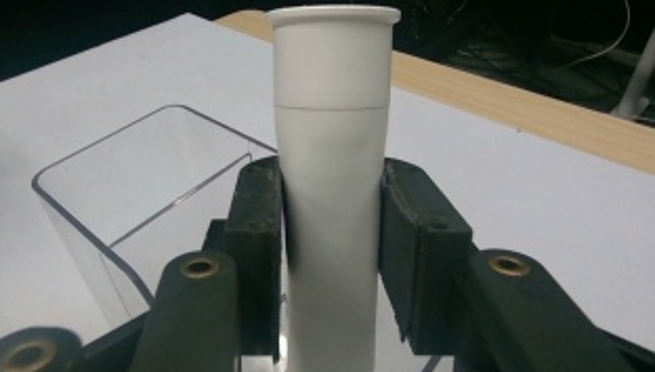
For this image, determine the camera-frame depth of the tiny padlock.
This photo doesn't show any tiny padlock.

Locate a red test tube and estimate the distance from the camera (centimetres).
The camera can't see the red test tube from here.

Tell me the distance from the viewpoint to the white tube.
9.1 cm

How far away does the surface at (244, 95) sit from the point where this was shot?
40.9 cm

